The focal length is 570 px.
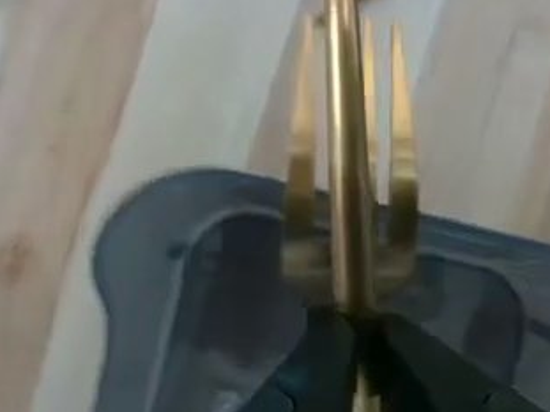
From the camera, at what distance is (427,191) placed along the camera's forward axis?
0.20 meters

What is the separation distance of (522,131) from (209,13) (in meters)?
0.11

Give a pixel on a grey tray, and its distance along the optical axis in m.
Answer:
(464, 315), 0.196 m

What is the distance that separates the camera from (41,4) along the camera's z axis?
7.57 inches

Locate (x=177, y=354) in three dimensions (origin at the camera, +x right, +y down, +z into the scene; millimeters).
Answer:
(-33, 51, 195)

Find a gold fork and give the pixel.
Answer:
[343, 161]

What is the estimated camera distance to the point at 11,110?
19.3cm

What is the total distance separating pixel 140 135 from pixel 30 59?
0.04m

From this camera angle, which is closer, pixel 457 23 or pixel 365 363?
pixel 365 363

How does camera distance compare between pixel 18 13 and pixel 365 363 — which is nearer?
pixel 365 363

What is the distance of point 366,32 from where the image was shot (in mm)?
191

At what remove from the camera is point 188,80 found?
19.3 cm

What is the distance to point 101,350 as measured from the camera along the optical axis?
19.5 cm

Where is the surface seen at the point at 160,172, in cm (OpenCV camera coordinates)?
(-3.8, -1.1, 19.4)

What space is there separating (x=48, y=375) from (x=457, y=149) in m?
0.16

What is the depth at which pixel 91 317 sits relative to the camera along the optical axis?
0.20 m

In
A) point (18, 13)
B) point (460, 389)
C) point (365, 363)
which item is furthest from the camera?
point (18, 13)

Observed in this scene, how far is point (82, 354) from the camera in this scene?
195 millimetres

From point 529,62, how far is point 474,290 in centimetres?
8.1
